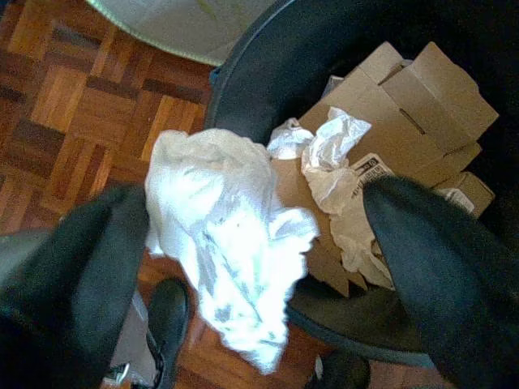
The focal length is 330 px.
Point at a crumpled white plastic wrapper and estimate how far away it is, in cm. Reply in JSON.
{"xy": [224, 236], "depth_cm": 8.8}
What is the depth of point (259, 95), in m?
0.33
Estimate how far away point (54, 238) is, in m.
0.07
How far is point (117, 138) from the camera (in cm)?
63.5
